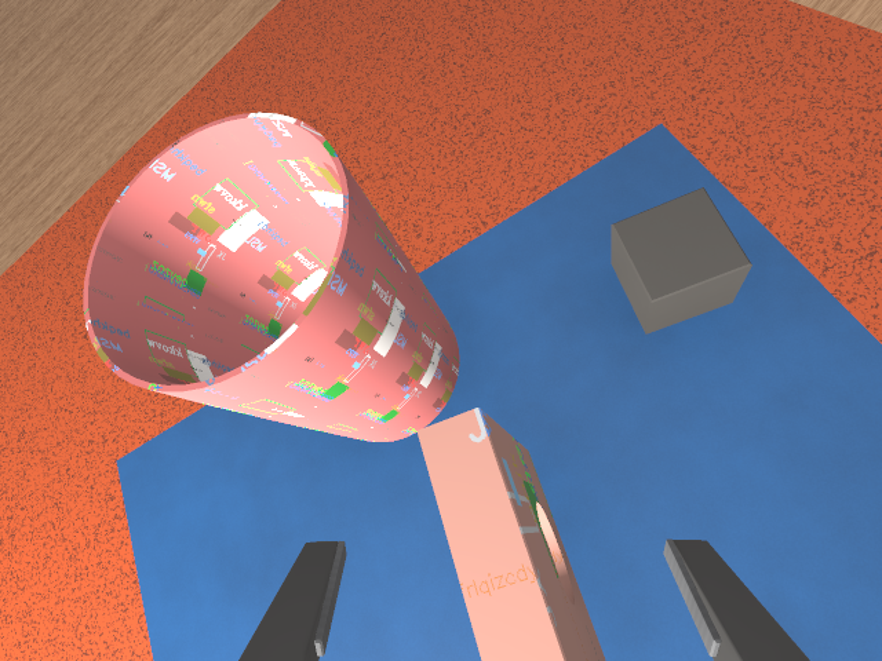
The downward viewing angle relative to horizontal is 64°.
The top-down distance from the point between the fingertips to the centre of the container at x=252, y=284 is 11.7 cm.
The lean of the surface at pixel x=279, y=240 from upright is 2°.
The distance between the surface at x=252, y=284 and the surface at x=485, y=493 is 14.4 cm.
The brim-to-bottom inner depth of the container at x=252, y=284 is 13.1 cm.
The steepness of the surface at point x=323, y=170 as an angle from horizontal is 88°.
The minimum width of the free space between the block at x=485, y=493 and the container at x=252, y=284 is 2.9 cm.
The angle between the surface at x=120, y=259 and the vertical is 1°.
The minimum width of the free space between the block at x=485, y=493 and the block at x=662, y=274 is 7.6 cm.
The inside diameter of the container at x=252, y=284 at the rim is 8.7 cm.
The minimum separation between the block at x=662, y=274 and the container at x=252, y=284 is 8.2 cm.
